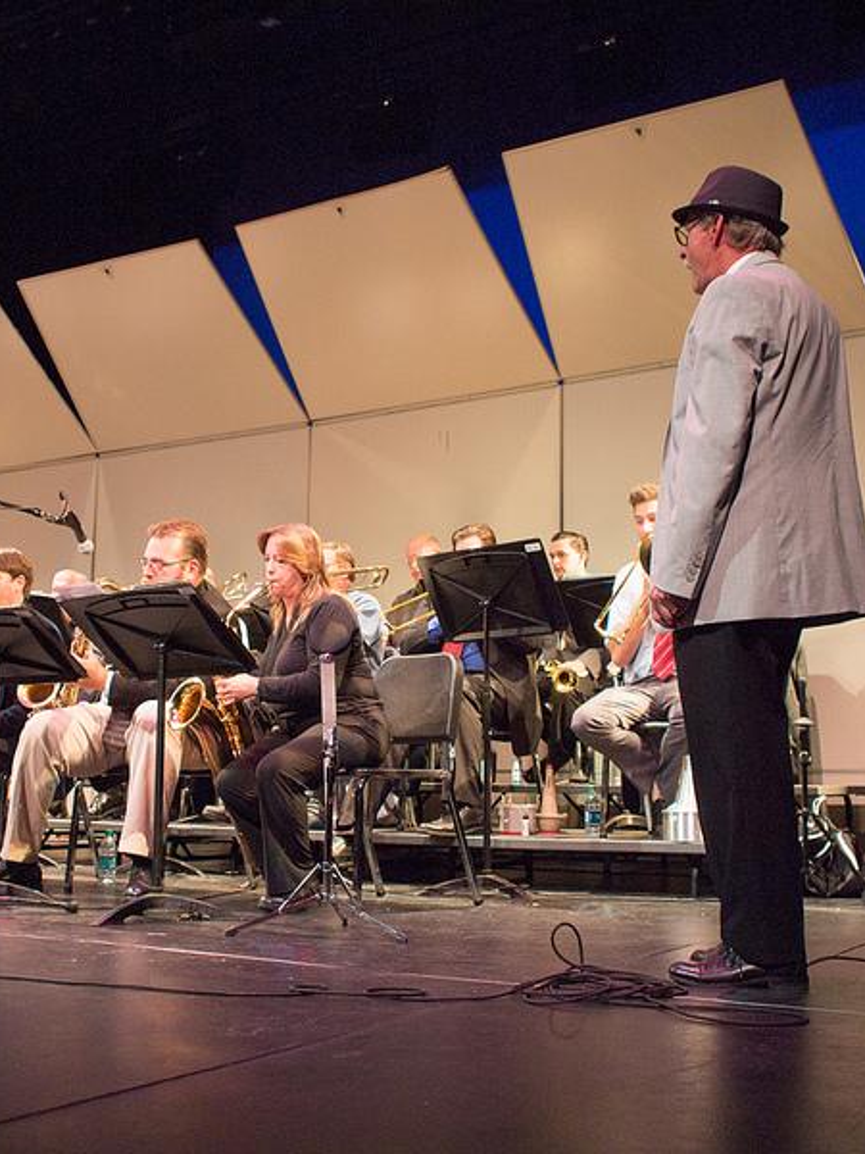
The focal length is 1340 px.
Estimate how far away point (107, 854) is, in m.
6.91
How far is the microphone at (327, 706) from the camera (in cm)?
450.8
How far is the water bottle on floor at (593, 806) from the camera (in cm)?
664.8
